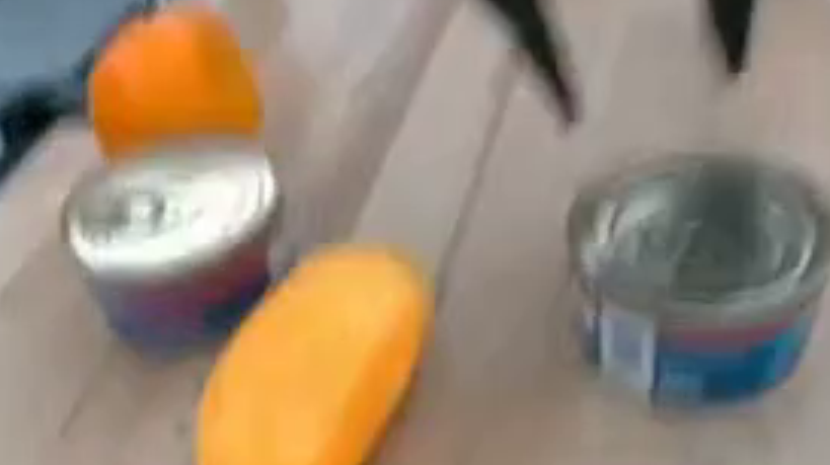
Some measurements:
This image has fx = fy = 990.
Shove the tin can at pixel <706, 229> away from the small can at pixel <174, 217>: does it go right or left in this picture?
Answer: right
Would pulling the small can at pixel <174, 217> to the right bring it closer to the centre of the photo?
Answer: yes
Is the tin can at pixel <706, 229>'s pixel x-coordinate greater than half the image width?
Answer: yes
